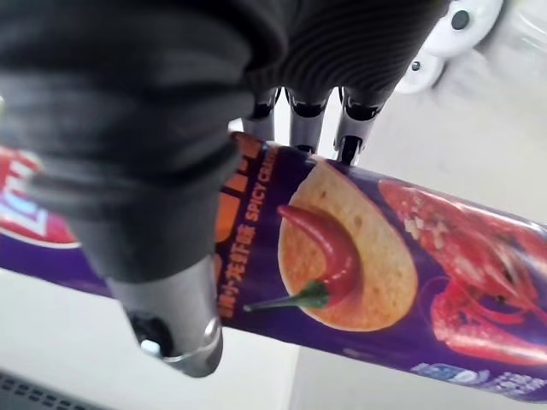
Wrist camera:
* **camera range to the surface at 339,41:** 61 mm
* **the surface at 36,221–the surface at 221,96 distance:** 76 mm
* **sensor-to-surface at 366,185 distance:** 99 mm
